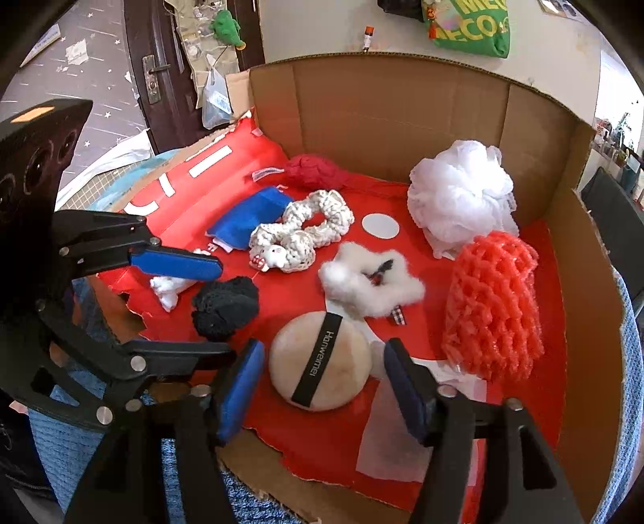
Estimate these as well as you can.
**Quick check: how far is the round beige powder puff at 318,363 from the black knitted scrunchie at 226,306? Answer in a sentence.**
The black knitted scrunchie at 226,306 lies at a distance from the round beige powder puff at 318,363 of about 5.6 centimetres.

**Find the real distance, not the image one, between point 411,204 and point 404,383. Answer in a sentence.**
The real-world distance between point 411,204 and point 404,383 is approximately 14.4 centimetres.

**distance from camera to the black knitted scrunchie at 226,306? Answer in a sentence.**
The black knitted scrunchie at 226,306 lies at roughly 12.2 centimetres from the camera.

**In this picture, how far from the camera is the round beige powder puff at 318,363? Answer in a sentence.**
The camera is separated from the round beige powder puff at 318,363 by 11.7 centimetres.

**Which is the far one, point 501,259 or point 283,96? Answer in a sentence.**
Ranking point 501,259 and point 283,96 by depth, the farther comes out as point 283,96.

**What's the as-the-crow-flies distance from point 520,280 to point 209,212? Answer in a sentence.**
The segment joining point 520,280 and point 209,212 has a length of 25.1 centimetres.

